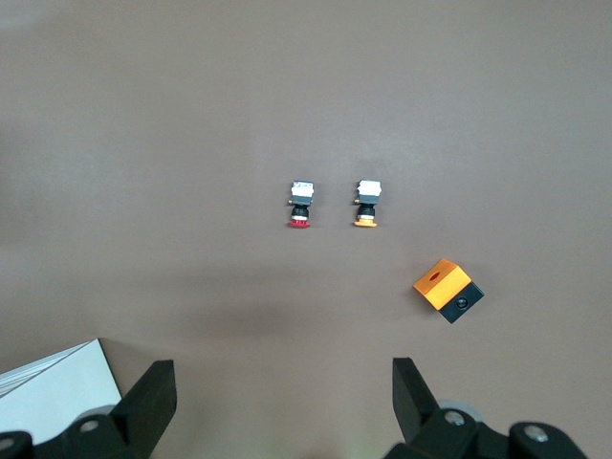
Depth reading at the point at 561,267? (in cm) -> The photo places the point at 561,267 at a depth of 64.8 cm.
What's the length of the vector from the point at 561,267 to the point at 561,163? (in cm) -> As the crow flies, the point at 561,267 to the point at 561,163 is 18.3 cm.
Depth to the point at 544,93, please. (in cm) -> The z-distance from the camera to the point at 544,93 is 62.4 cm.
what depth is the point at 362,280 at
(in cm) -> The estimated depth of the point at 362,280 from the camera is 66.1 cm.
